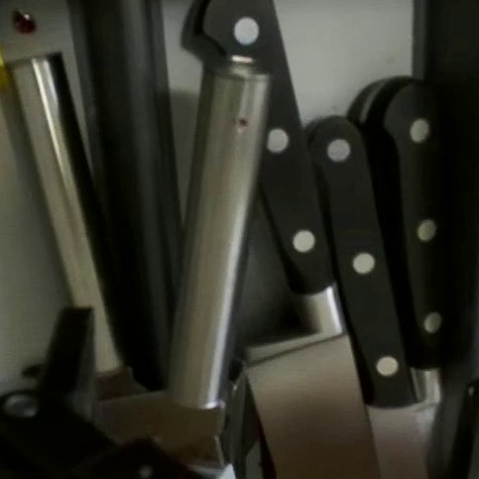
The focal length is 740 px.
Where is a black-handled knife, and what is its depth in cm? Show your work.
Position in the image: (340, 148)
Edge pixels: (336, 268), (391, 257)
Apparent size = sqrt((391 - 336)^2 + (268 - 257)^2) = 56 px
Real size: about 1.9 cm
Depth = focal length * real size / apparent size = 740 * 1.9 / 56 = 25.1 cm
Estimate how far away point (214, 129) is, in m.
0.18
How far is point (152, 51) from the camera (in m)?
0.21
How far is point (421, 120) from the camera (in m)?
0.23
